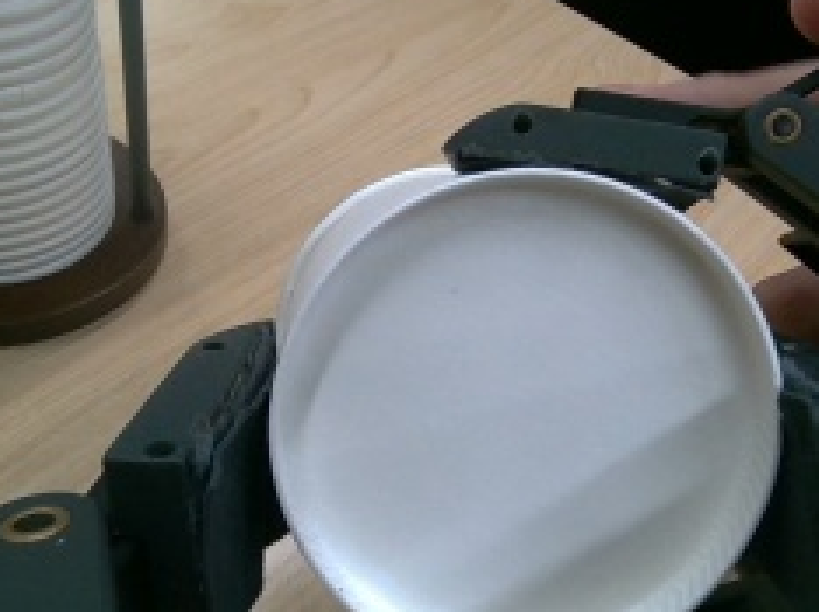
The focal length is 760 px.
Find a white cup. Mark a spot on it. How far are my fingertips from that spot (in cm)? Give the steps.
Where the fingertips would meet: pixel (487, 381), depth ≈ 11.2 cm
White cup: pixel (526, 414), depth ≈ 8.6 cm
Ahead = object depth - fingertip depth = 8.6 - 11.2 = -2.6 cm
Right of the fingertips ≈ 0.2 cm
Down from the fingertips ≈ 0.3 cm
Straight-line distance = √(ahead² + right² + down²) = √((-2.6)² + 0.2² + 0.3²) = 2.6 cm
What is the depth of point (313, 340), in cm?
8.6
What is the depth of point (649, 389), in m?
0.087
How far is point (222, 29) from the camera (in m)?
0.378
